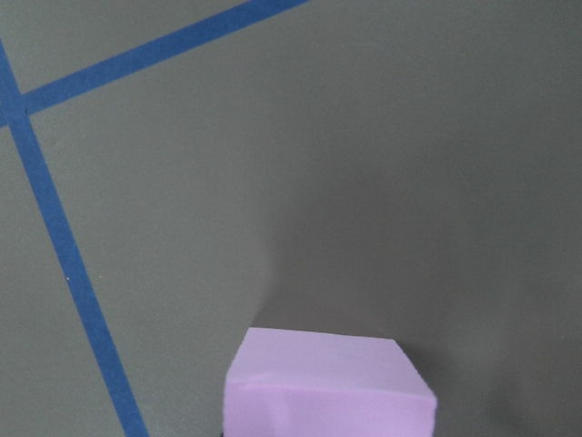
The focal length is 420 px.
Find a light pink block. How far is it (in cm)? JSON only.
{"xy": [297, 382], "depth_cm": 13.2}
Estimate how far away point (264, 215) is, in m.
0.186
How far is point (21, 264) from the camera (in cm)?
19.1
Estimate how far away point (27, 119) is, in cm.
18.9
